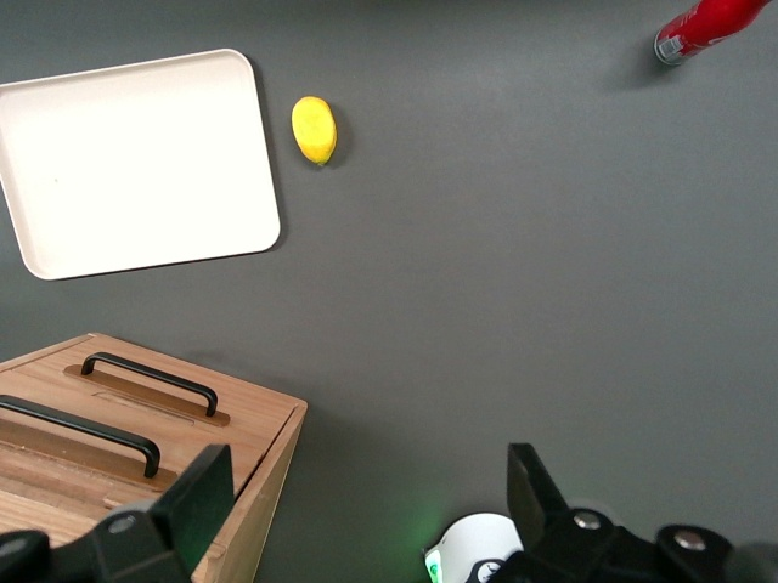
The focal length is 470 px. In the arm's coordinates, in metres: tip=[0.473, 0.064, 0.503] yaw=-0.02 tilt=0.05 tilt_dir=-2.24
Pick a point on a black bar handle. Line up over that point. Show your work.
Black bar handle: pixel (20, 406)
Where the gripper would land: (400, 268)
Offset right in the picture ≈ -0.342 m
Offset up in the picture ≈ -0.086 m
Picture right, in the arm's axes = (cos(yaw), sin(yaw)) = (cos(-0.02), sin(-0.02)) = (1.000, -0.020)
Picture up, in the arm's axes = (-sin(yaw), cos(yaw)) = (0.020, 1.000)
Move = offset right × picture right + offset up × picture up = -0.342 × (1.000, -0.020) + (-0.086) × (0.020, 1.000) = (-0.344, -0.079) m
New position = tip + move = (0.473, 0.064) + (-0.344, -0.079) = (0.129, -0.015) m
Distance to move = √((-0.344)² + (-0.079)²) = 0.353 m
Already lined up (within 0.02 m)? 0.353 ≥ 0.02, so no
